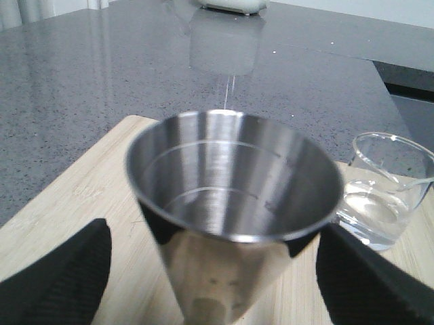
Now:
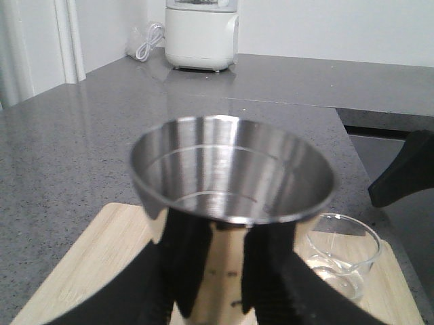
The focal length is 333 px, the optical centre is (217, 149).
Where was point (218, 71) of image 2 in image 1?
[248, 14]
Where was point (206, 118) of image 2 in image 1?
moved
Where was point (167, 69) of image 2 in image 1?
[194, 7]
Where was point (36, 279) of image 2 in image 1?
[51, 177]
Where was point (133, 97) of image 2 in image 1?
[158, 29]
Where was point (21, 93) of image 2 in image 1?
[42, 10]
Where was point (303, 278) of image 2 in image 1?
on the gripper
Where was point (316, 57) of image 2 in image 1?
[353, 12]
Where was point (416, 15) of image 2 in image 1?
out of view
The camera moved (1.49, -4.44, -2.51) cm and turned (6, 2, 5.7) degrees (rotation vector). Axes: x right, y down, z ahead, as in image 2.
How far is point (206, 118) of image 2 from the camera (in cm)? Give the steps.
In image 1: it moved, so can't triangulate
Estimated depth ≈ 11.3 cm
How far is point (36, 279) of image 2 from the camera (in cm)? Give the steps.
In image 1: (51, 177)
Lens distortion: small
With the camera's turn undone = (51, 177) rotated by (-6, -2, -5.7) degrees = (39, 231)
Parallax in y = 231 - 279 = -48 px
Pixels from centre = 231 - 149 = 82 px
Depth = (focal length * move down - pixels from centre * move ahead) / parallax = (333 * (-4.44) - 82 * (-2.51)) / (-48) = (-1478.52 - (-205.82)) / (-48) = -1272.7 / (-48) = 26.5 cm
